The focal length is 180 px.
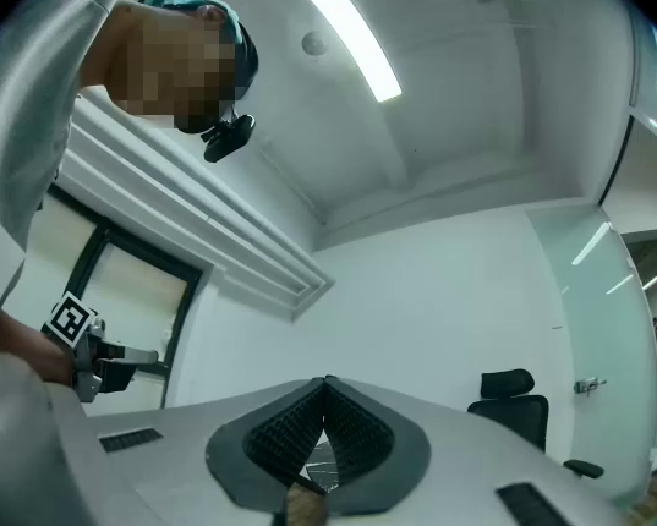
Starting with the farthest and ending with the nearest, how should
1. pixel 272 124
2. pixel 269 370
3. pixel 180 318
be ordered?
pixel 272 124
pixel 269 370
pixel 180 318

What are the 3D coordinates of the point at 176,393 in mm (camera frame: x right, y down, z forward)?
(-1024, 840, 841)

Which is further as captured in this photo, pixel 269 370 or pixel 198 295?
pixel 269 370

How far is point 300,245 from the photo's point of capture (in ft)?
7.289

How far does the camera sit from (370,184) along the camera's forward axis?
7.674 feet

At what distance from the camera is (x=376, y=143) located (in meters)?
1.763

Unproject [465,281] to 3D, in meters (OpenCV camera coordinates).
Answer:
(1.035, 0.122, 1.207)

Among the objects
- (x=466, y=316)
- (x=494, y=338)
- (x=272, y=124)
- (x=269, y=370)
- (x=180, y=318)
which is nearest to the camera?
(x=494, y=338)

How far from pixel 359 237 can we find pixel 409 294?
1.030 meters

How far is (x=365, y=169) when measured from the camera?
2.174 m

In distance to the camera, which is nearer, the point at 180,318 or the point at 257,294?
the point at 180,318

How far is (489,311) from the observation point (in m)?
1.011

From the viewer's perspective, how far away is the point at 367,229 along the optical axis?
2231 millimetres

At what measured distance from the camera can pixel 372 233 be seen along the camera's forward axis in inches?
84.91

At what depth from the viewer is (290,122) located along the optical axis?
67.70 inches

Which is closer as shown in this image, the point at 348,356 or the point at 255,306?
the point at 348,356

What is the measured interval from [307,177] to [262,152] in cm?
62.9

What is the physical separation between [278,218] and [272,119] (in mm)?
1079

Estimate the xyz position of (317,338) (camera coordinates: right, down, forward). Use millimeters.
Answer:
(-106, 720, 1675)

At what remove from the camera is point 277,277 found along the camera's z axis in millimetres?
1897

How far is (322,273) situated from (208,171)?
1222 millimetres

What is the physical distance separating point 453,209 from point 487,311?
1.164 metres

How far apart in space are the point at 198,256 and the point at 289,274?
0.889 m
